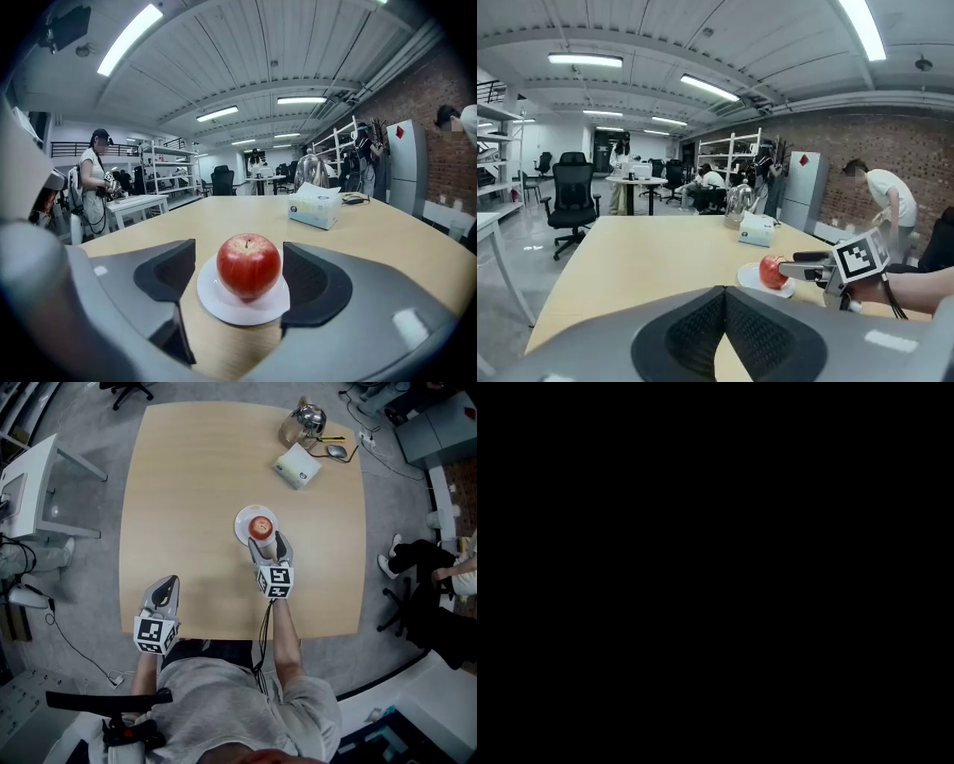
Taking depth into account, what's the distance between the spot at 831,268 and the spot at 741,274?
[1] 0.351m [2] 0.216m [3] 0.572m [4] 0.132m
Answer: [2]
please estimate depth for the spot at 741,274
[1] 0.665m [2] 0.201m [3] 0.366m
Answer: [3]
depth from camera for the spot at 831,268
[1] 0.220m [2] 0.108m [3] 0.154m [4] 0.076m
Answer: [1]
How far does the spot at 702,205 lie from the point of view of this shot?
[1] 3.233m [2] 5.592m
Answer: [1]
